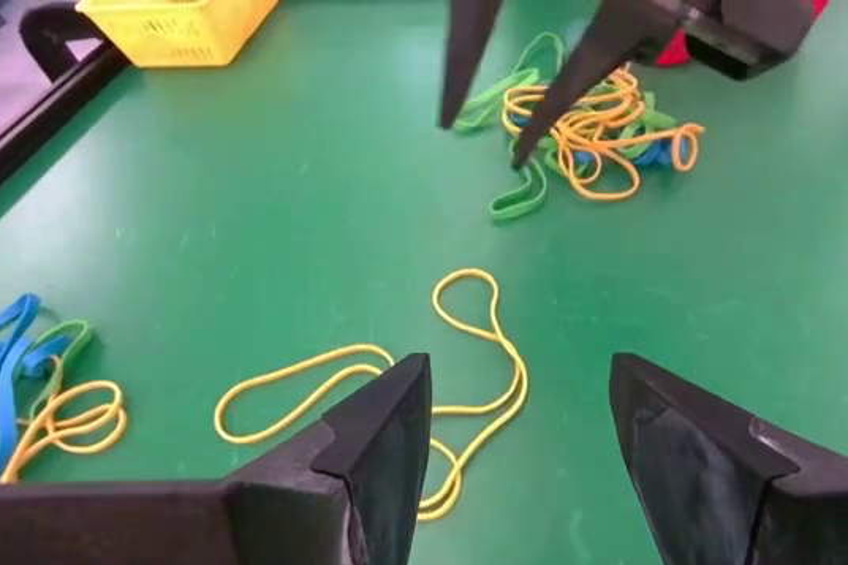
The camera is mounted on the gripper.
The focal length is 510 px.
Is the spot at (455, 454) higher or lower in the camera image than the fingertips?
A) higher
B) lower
B)
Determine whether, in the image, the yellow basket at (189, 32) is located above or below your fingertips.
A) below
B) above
B)
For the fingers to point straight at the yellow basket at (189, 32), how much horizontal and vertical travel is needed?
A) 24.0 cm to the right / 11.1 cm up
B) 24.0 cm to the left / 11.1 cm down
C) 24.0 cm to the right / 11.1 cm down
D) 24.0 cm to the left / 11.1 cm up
D)
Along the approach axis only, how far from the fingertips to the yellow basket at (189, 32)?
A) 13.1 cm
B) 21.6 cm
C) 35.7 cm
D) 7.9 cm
C)
